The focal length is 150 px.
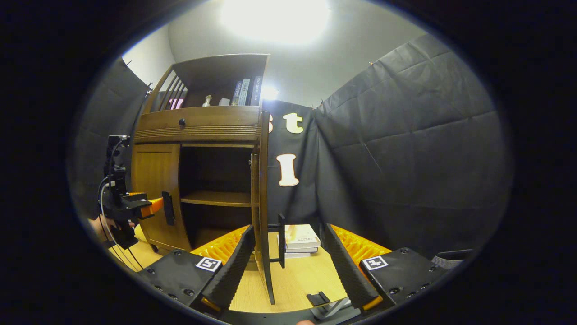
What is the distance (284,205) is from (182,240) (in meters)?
0.931

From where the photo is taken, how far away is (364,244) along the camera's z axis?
9.3 centimetres

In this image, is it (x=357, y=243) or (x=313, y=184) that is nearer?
(x=357, y=243)

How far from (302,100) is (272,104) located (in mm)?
421

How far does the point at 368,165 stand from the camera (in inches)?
29.70

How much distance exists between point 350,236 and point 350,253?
0.026 meters

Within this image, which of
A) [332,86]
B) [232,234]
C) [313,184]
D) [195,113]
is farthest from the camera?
[332,86]

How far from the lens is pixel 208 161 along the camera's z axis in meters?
0.798

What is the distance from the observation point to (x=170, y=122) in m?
0.392

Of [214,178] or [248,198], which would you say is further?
[214,178]

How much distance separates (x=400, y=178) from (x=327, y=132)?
0.845 meters

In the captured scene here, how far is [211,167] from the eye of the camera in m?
0.801

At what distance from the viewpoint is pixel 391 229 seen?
545 millimetres

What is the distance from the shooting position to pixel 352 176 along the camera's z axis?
89.4cm

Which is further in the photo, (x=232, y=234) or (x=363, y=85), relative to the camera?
(x=363, y=85)

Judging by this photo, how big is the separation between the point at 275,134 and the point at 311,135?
1.243 ft

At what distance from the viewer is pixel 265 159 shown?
7.63 inches

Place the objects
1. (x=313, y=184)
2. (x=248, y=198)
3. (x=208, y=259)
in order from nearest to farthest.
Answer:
(x=208, y=259) < (x=248, y=198) < (x=313, y=184)

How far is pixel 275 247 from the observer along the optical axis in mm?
706

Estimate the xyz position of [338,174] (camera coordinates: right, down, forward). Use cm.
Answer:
(38.2, 7.4, 107.4)

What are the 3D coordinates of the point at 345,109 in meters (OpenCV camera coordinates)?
(0.436, -0.492, 0.982)

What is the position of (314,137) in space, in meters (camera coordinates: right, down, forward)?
(0.255, -0.332, 1.439)

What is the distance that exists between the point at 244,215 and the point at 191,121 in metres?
0.694
